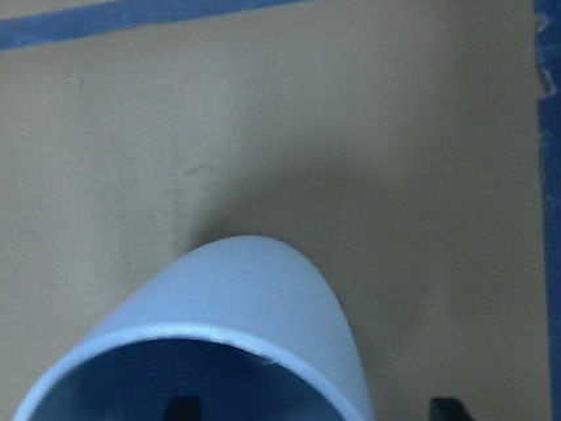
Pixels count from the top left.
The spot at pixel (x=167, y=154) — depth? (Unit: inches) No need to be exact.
It's roughly 8 in from the lens.
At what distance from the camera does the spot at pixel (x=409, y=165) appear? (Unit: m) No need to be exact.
0.21 m or so.
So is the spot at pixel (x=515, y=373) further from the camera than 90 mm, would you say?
Yes.
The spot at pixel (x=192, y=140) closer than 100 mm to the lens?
No.
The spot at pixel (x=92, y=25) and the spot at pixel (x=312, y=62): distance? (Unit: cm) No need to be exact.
Roughly 7 cm.
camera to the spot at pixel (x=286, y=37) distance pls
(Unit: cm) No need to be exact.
It's about 20 cm away.
